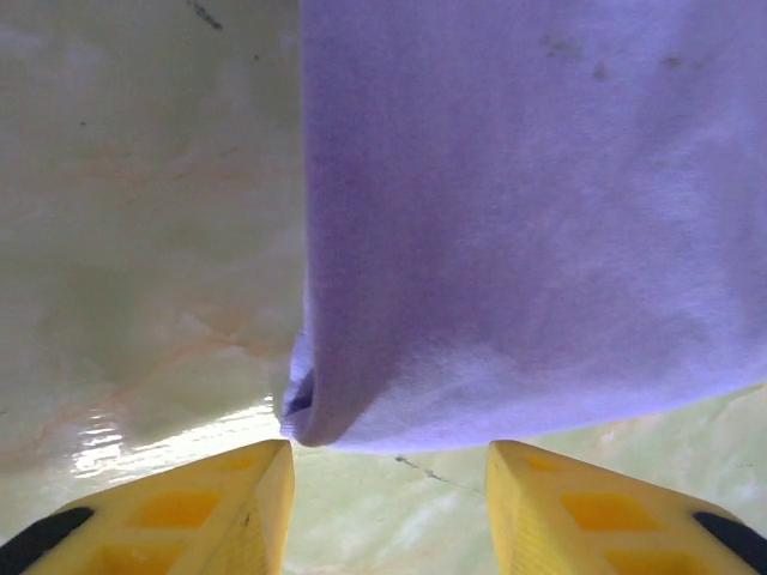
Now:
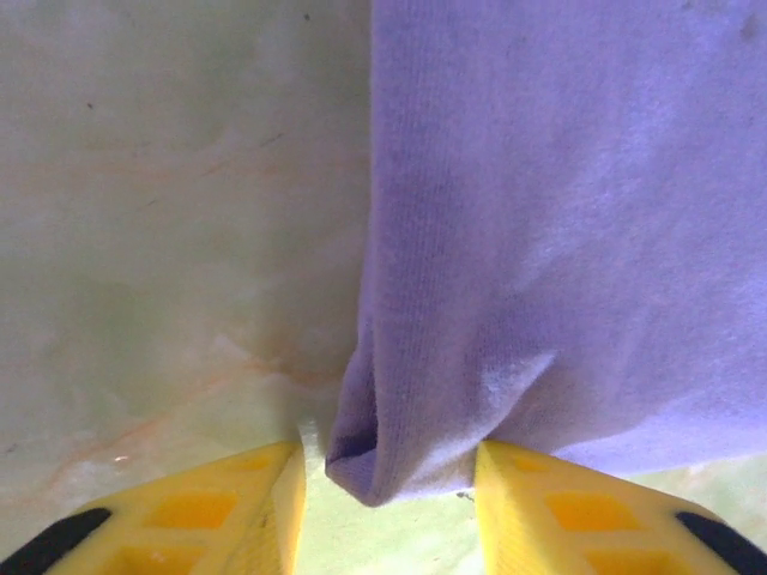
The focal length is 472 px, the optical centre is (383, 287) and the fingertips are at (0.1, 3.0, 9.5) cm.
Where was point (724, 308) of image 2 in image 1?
[606, 290]
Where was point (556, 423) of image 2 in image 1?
[475, 389]
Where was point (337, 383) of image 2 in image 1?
[287, 356]
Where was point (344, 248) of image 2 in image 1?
[290, 241]
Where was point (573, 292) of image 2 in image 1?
[483, 277]
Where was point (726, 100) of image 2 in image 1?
[590, 124]
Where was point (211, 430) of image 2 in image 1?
[179, 397]
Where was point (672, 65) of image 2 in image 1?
[546, 97]
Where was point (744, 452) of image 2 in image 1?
[636, 412]
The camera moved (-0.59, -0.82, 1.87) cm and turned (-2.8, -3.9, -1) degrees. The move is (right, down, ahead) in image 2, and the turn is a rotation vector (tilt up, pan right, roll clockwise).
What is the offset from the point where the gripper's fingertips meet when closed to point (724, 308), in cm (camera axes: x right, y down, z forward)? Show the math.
Same point in image 1: (606, 290)
Lens distortion: small
Without the rotation = (606, 290) rotated by (2.8, 3.9, 1) degrees = (647, 271)
Parallax in x = 647 - 724 = -77 px
Pixels from centre = 647 - 383 = 264 px
Depth = (focal length * move right - pixels from centre * move ahead) / parallax = (472 * (-0.59) - 264 * 1.87) / (-77) = (-278.48 - 493.68) / (-77) = -772.16 / (-77) = 10.0 cm
Right of the camera = (x - centre x) * depth / focal length = (724 - 383) * 10.0 / 472 = 7.2 cm
Down from the camera = (y - centre y) * depth / focal length = (308 - 287) * 10.0 / 472 = 0.4 cm
From the fingertips = (right, down, depth) - fingertips = (7.2, 0.4, 10.0) - (0.1, 3.0, 9.5) = (7.1, -2.6, 0.5) cm
Between the fingers? no
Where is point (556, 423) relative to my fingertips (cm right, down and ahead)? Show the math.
Same point in image 1: (475, 389)
Lens distortion: small
Without the rotation = (475, 389) rotated by (2.8, 3.9, 1) degrees = (506, 368)
Parallax in y = 368 - 423 = -55 px
Pixels from centre = 368 - 287 = 81 px
Depth = (focal length * move down - pixels from centre * move ahead) / parallax = (472 * (-0.82) - 81 * 1.87) / (-55) = (-387.04 - 151.47) / (-55) = -538.51 / (-55) = 9.8 cm
Right of the camera = (x - centre x) * depth / focal length = (556 - 383) * 9.8 / 472 = 3.6 cm
Down from the camera = (y - centre y) * depth / focal length = (423 - 287) * 9.8 / 472 = 2.8 cm
From the fingertips = (right, down, depth) - fingertips = (3.6, 2.8, 9.8) - (0.1, 3.0, 9.5) = (3.5, -0.2, 0.3) cm
Between the fingers? maybe
